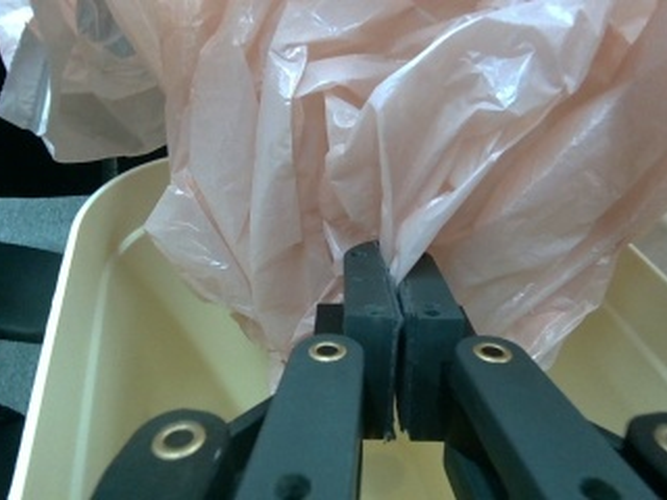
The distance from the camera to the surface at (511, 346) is 7.3 cm.
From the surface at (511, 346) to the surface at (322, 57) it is 7.9 cm.
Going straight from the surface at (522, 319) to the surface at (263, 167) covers 8.2 cm.
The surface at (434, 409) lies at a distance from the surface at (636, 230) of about 7.5 cm.
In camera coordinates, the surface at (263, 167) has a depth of 11.1 cm.
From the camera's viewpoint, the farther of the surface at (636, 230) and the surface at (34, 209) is the surface at (34, 209).
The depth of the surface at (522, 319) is 12.6 cm.
